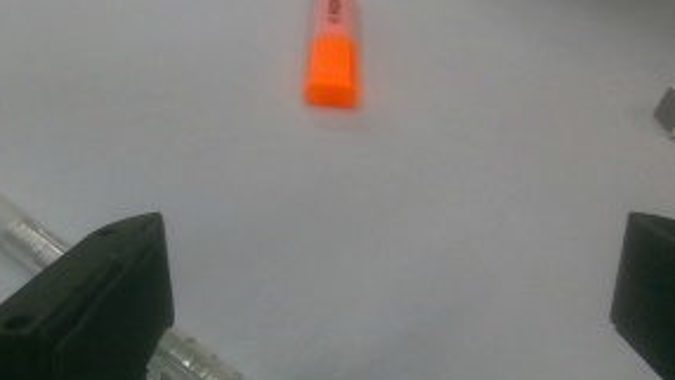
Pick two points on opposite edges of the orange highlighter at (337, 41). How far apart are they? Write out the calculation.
Physical size ≈ 2.2 cm
Opposite edges: (310, 41), (355, 41)
Size in pixels = 355 - 310 = 45 px
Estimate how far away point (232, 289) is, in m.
0.16
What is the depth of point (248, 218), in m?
0.18
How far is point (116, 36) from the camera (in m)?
0.25
